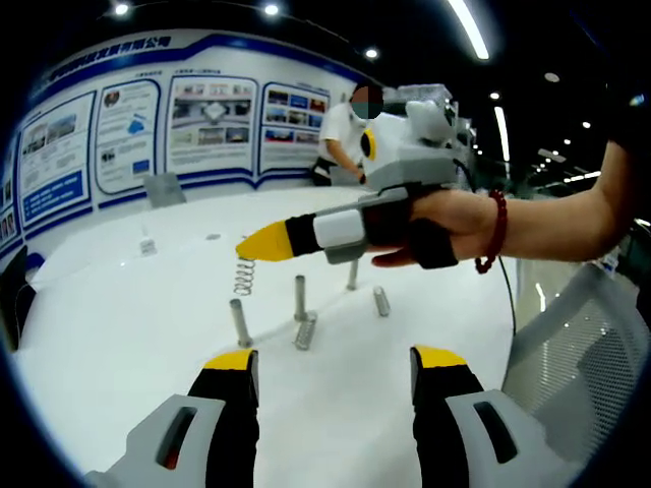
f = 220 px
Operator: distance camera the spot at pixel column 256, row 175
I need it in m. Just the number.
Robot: 2.21
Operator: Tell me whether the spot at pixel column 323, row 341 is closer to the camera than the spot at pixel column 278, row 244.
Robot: No
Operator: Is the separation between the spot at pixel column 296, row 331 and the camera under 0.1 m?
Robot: No
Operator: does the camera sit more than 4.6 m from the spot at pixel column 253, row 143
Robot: No
